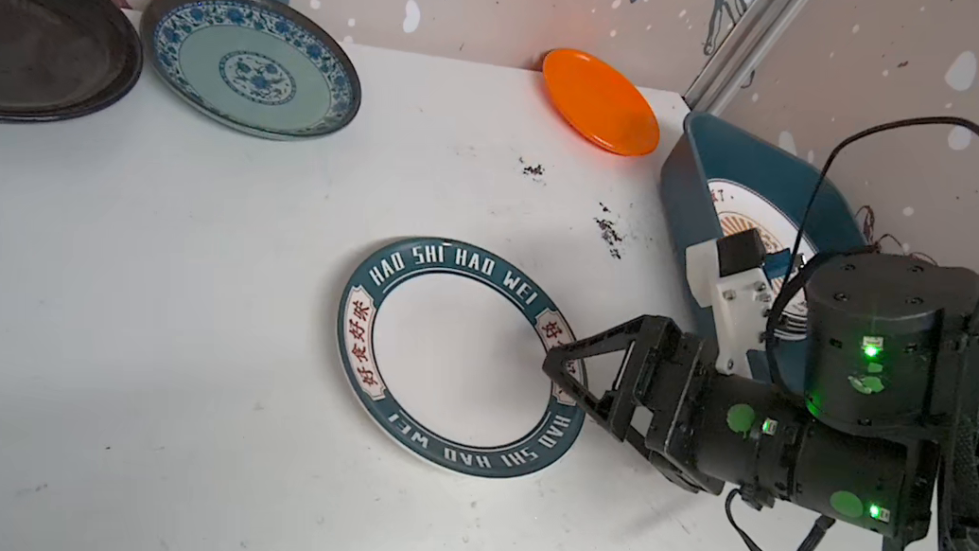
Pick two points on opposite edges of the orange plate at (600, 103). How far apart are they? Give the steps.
Actual size ~ 15.2 cm
Opposite edges: (546, 54), (652, 151)
Size in pixels = sqrt((652 - 546)**2 + (151 - 54)**2) = 144 px
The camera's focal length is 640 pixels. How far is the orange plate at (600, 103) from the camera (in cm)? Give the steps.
Depth = focal length * actual size / size in pixels = 640 * 15.2 / 144 = 67.6 cm
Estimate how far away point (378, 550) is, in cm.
35.1
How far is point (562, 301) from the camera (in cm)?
52.9
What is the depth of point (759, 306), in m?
0.39
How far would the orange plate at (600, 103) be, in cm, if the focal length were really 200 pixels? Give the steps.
Depth = focal length * actual size / size in pixels = 200 * 15.2 / 144 = 21.1 cm
